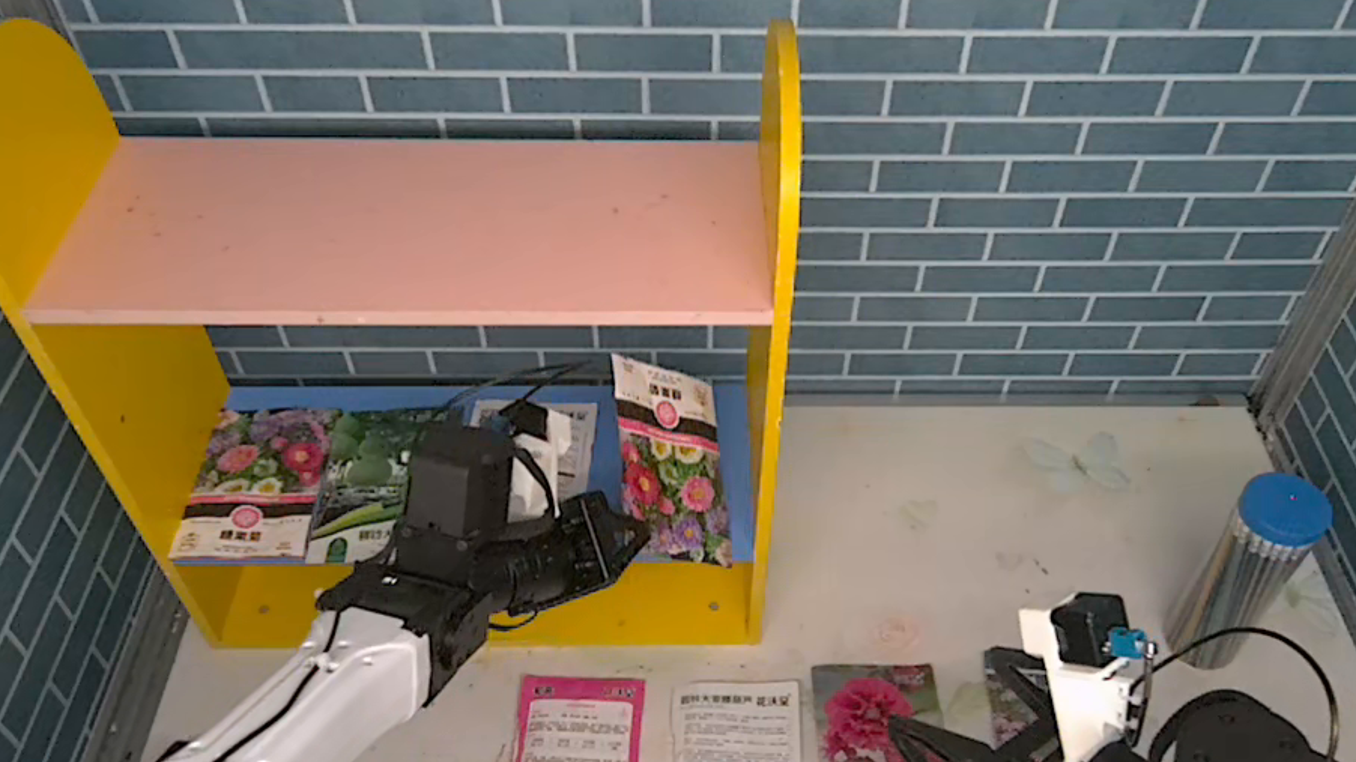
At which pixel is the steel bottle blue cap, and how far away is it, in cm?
(1228, 594), 94.7 cm
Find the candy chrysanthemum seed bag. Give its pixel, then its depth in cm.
(256, 496), 96.1 cm
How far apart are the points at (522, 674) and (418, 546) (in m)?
0.360
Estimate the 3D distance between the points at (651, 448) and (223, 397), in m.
0.430
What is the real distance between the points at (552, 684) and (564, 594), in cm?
23.6
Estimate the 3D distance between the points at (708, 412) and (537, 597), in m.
0.282
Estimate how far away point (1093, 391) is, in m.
1.283
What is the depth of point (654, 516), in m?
0.884
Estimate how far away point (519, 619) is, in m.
0.762
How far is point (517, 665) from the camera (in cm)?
102.3
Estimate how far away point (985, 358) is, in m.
1.236
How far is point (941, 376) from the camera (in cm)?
126.0
